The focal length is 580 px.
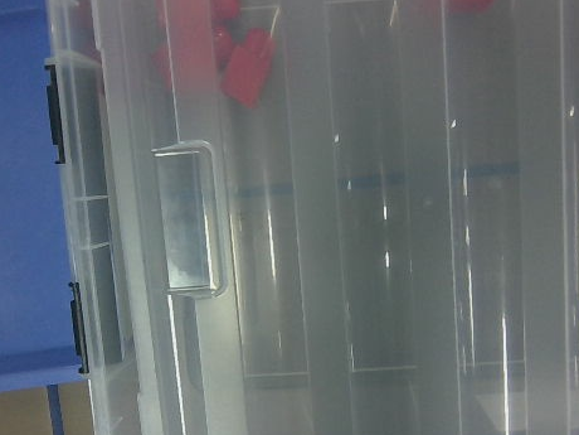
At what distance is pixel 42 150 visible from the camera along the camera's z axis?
48.6cm

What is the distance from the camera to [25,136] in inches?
19.12

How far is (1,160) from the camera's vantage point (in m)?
0.488

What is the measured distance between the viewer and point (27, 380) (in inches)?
18.63

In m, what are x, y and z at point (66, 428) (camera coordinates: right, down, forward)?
(-0.199, 0.187, 0.505)

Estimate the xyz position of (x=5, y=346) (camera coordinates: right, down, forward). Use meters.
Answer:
(-0.248, 0.112, 0.498)

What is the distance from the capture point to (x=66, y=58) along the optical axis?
30.1 centimetres

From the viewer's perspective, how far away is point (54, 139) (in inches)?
12.11

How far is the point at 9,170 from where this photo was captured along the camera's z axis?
19.21 inches

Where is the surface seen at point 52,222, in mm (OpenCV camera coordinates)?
(-201, 4, 490)

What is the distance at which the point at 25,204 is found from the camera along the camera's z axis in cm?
49.0

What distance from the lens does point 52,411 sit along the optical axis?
0.503 m
